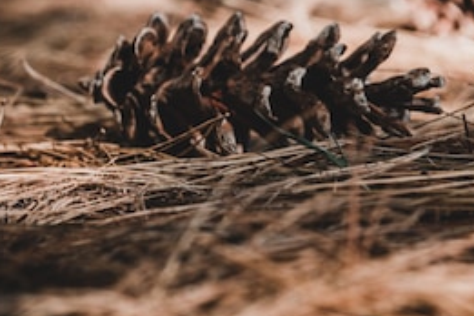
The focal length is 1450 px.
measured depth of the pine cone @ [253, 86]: 15.6 inches.
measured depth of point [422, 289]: 11.7 inches.
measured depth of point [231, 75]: 16.0 inches.
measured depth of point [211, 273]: 12.1 inches.
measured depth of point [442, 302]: 11.6 inches.
